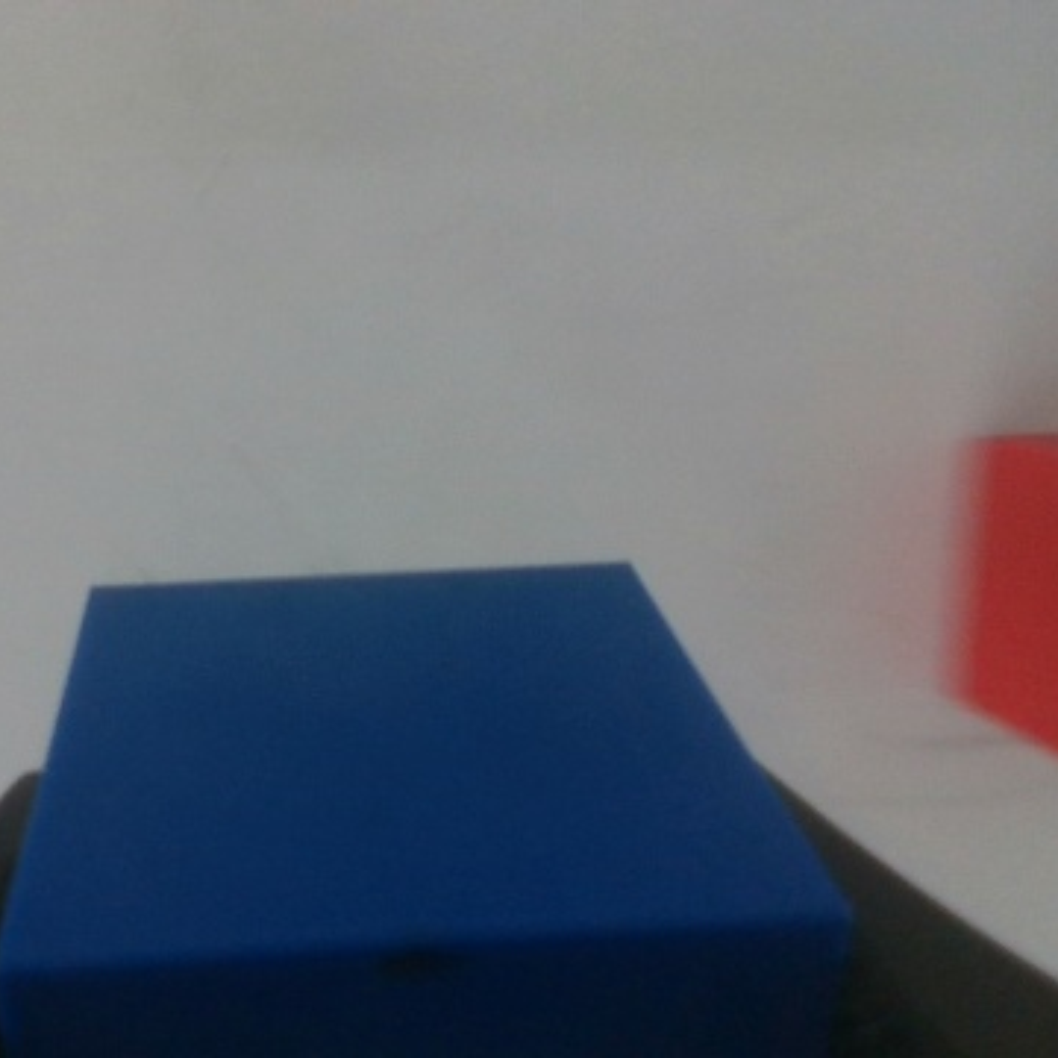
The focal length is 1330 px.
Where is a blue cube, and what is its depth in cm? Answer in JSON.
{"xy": [412, 836], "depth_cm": 9.6}
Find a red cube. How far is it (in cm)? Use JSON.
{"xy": [1053, 586], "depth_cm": 22.0}
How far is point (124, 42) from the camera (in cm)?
21.7
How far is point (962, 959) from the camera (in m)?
0.082
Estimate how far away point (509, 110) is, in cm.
22.4
